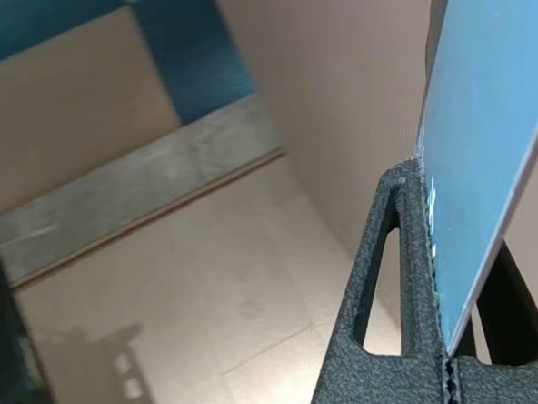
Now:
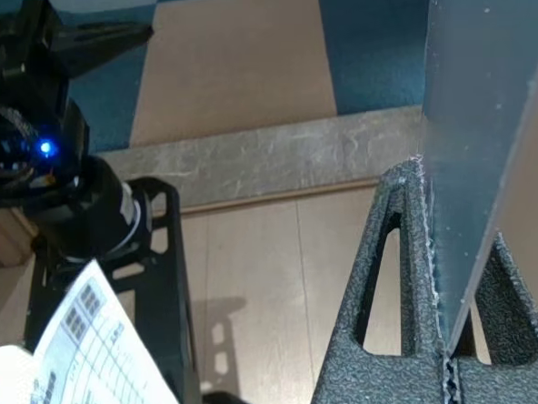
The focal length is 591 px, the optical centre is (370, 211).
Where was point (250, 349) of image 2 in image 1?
[158, 368]
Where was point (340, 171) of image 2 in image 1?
[196, 178]
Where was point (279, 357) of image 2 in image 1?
[184, 364]
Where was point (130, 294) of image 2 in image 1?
out of view
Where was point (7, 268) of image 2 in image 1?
out of view
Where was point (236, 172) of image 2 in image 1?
[99, 210]
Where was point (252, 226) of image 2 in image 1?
[128, 255]
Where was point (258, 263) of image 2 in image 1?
[143, 287]
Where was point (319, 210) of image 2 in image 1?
[187, 220]
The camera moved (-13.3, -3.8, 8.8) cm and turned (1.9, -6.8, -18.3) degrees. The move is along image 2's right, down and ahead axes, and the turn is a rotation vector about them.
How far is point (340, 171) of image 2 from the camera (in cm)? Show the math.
Match in image 1: (196, 178)
Lens distortion: small
Without the rotation = (196, 178) rotated by (-1.9, 6.8, 18.3) degrees = (285, 157)
Shift in x = 285 - 340 = -55 px
Pixels from centre = 285 - 370 = -85 px
Depth = (focal length · move right - pixels from centre · move ahead) / shift = (591 · (-13.3) - (-85) · 8.8) / (-55) = (-7860.3 - (-748)) / (-55) = -7112.3 / (-55) = 129.3 cm
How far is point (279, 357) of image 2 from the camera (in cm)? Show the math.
Match in image 1: (184, 364)
Lens distortion: small
Without the rotation = (184, 364) rotated by (-1.9, 6.8, 18.3) degrees = (216, 325)
Shift in x = 216 - 279 = -63 px
Pixels from centre = 216 - 370 = -154 px
Depth = (focal length · move right - pixels from centre · move ahead) / shift = (591 · (-13.3) - (-154) · 8.8) / (-63) = (-7860.3 - (-1355.2)) / (-63) = -6505.1 / (-63) = 103.3 cm
